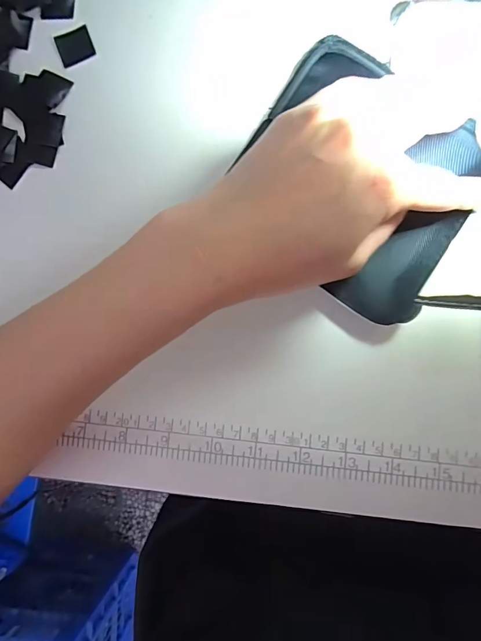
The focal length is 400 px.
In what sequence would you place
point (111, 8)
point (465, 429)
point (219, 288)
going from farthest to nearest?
point (111, 8) > point (465, 429) > point (219, 288)

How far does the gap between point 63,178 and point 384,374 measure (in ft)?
0.756

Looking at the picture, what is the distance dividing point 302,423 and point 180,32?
0.838ft

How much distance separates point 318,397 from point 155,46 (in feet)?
0.794

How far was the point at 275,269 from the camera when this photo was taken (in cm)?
17.4

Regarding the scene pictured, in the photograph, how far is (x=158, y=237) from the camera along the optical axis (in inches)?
6.86

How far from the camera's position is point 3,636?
675 mm

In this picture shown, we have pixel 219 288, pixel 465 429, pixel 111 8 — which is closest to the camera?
pixel 219 288

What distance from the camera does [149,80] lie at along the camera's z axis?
0.255 m

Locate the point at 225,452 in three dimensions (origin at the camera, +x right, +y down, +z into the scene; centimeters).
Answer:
(-0.8, 7.6, 22.8)

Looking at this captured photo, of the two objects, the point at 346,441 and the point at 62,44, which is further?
the point at 62,44

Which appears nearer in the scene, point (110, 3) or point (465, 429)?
point (465, 429)

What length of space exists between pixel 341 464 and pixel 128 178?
22.0cm

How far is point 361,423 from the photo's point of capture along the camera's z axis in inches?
8.80

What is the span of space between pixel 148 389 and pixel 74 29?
233 millimetres

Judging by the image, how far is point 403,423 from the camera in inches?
8.71

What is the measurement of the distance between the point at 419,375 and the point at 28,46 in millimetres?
315

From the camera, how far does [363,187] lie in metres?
0.164

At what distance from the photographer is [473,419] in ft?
0.715

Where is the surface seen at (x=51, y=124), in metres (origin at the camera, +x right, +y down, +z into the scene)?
(-0.118, -0.122, 0.248)

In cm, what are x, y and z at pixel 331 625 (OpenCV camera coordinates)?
(5.9, 19.9, 25.9)

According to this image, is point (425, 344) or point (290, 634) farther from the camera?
point (290, 634)

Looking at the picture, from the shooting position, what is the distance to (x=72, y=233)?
25.8cm
